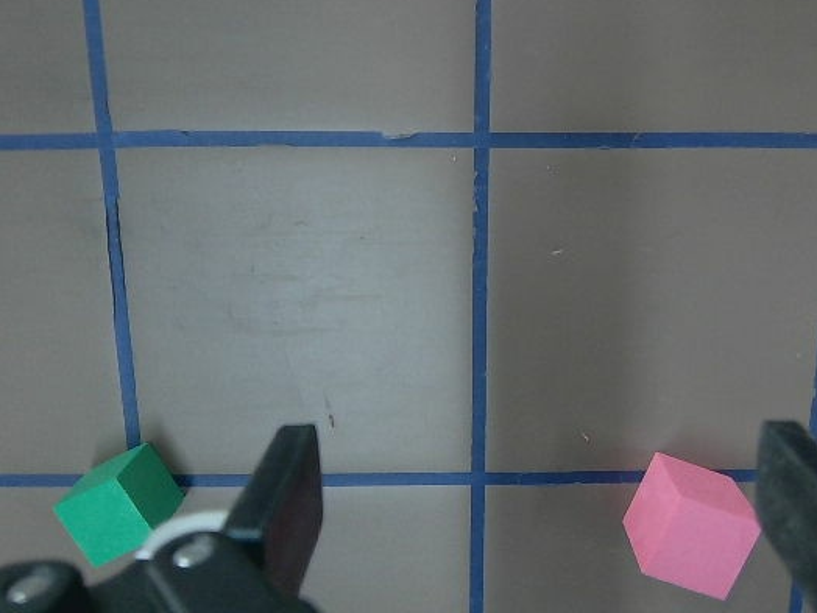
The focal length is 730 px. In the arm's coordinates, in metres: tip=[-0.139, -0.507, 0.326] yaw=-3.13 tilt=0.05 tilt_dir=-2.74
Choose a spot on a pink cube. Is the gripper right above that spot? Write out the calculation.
Pink cube: pixel (693, 527)
Spot straight below the gripper: (491, 227)
Gap right in the picture ≈ 0.122 m
Gap up in the picture ≈ -0.183 m
Picture right, in the arm's axes = (cos(yaw), sin(yaw)) = (cos(-3.13), sin(-3.13)) = (-1.000, -0.012)
Picture up, in the arm's axes = (-sin(yaw), cos(yaw)) = (0.012, -1.000)
Move = gap right × picture right + gap up × picture up = 0.122 × (-1.000, -0.012) + (-0.183) × (0.012, -1.000) = (-0.124, 0.182) m
New position = tip + move = (-0.139, -0.507) + (-0.124, 0.182) = (-0.263, -0.325) m
Distance to move = √((-0.124)² + 0.182²) = 0.220 m
Lined up (within 0.02 m)? 0.220 ≥ 0.02, so no
